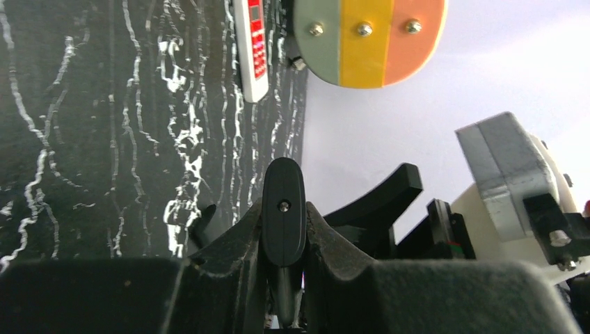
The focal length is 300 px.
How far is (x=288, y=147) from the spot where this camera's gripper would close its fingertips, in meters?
0.483

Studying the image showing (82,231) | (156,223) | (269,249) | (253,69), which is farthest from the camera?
(253,69)

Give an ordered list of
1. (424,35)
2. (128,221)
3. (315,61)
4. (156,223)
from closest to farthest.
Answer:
1. (128,221)
2. (156,223)
3. (424,35)
4. (315,61)

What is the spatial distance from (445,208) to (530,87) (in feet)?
2.302

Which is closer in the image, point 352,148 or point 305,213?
point 305,213

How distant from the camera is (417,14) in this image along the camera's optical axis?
45.5 cm

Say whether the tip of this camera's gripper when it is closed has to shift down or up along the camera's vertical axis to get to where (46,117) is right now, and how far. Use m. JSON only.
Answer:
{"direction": "up", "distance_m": 0.044}

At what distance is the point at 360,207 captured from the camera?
0.204m

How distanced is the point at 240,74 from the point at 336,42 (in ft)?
0.726

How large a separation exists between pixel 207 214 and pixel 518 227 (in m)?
0.274

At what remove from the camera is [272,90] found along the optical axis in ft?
1.621

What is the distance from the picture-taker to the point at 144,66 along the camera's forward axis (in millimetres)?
214

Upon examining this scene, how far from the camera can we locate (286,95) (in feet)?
1.898

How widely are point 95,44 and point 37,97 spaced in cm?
4.8

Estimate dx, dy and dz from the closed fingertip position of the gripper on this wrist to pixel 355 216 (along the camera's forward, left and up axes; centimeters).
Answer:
(5.4, -4.7, -1.3)

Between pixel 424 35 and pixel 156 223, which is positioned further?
pixel 424 35

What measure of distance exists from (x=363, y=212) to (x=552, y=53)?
75.3cm

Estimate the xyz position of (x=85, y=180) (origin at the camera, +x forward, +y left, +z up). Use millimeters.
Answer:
(177, 121, -6)

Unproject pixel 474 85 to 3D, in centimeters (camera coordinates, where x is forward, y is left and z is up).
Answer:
(70.4, -43.8, 20.0)

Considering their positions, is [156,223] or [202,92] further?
[202,92]

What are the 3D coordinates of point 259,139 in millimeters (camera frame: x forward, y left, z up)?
(460, 45, 46)

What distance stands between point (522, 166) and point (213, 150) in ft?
0.889

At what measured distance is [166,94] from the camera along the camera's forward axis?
0.789 feet

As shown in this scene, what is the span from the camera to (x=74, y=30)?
161mm

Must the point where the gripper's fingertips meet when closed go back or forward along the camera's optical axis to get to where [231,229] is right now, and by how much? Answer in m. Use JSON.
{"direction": "back", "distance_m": 0.048}

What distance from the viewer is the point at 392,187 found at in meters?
0.190

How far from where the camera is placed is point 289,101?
60.6cm
